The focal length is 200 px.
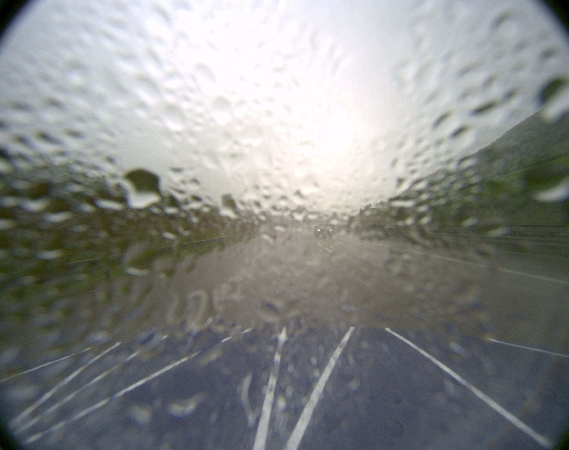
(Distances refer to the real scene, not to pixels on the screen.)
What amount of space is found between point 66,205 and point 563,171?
1993 inches

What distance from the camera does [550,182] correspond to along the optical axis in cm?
2868

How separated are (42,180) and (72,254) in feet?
22.0

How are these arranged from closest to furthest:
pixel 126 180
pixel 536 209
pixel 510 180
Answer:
pixel 126 180 → pixel 536 209 → pixel 510 180

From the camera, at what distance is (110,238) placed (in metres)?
11.8

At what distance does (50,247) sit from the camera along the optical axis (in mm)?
8675

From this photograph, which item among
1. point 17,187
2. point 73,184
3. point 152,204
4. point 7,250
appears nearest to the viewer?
point 7,250

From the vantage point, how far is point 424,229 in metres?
15.6

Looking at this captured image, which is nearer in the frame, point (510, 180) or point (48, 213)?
point (48, 213)

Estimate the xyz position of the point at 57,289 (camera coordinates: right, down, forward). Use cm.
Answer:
(-755, 206, 662)

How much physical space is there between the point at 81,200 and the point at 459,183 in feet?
219

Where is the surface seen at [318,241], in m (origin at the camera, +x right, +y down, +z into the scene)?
(3.13, 1.37, 19.12)

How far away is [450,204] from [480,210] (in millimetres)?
9639

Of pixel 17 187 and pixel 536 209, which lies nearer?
pixel 17 187

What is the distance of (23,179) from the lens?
10.9 metres

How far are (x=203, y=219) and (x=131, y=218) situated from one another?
44.6ft

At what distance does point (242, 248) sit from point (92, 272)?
9.79m

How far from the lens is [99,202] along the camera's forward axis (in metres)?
14.9

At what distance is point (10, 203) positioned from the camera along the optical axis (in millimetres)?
9931

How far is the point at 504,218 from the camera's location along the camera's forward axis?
3103 centimetres

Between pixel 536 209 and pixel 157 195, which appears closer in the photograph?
pixel 157 195

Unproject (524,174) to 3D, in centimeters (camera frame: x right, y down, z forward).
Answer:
(3650, -796, 3046)

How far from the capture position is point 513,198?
31.9m
